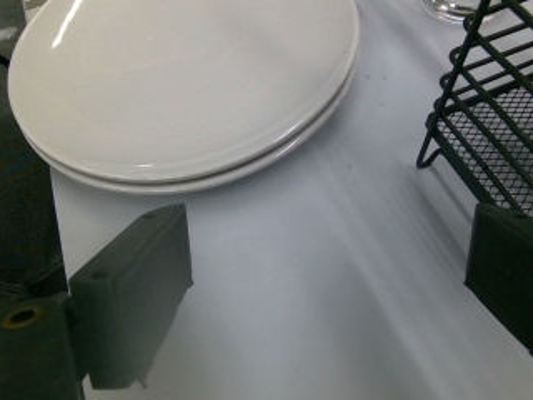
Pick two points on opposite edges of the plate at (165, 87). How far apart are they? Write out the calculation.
Physical size ~ 17.7 cm
Edge pixels: (9, 91), (337, 91)
Size in pixels = 337 - 9 = 328 px
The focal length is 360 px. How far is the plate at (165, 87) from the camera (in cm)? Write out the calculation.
Distance from the camera = focal length * physical size / size in pixels = 360 * 17.7 / 328 = 19.4 cm
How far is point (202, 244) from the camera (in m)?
0.174
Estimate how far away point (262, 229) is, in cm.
17.5
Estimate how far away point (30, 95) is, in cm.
19.8
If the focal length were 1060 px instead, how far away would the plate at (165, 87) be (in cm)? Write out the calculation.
Distance from the camera = focal length * physical size / size in pixels = 1060 * 17.7 / 328 = 57.2 cm
